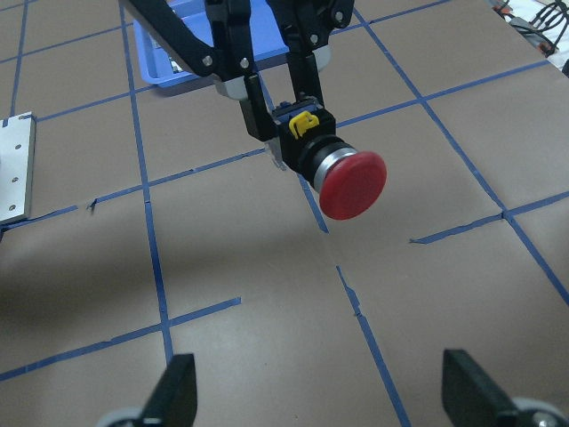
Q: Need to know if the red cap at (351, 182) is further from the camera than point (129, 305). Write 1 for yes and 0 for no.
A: 0
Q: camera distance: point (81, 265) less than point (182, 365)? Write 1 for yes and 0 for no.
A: 0
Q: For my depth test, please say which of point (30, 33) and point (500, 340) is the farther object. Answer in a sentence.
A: Point (30, 33) sits farther back.
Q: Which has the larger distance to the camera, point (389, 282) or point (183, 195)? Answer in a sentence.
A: Point (183, 195) is further.
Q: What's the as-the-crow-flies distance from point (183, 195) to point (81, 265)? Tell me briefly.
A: roughly 0.177 m
